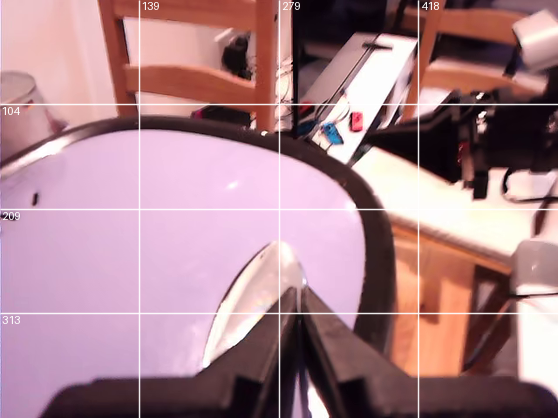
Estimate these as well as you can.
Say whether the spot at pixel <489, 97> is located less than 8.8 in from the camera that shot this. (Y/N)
N

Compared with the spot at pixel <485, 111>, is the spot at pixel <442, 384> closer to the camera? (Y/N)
Y

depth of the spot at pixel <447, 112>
12.6 in

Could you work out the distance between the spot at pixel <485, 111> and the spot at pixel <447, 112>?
1.1 in

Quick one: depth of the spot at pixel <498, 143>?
12.2 in

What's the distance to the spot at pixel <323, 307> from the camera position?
4.4 in

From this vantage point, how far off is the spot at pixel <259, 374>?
3.1 in

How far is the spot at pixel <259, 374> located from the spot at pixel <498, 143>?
11.8 in

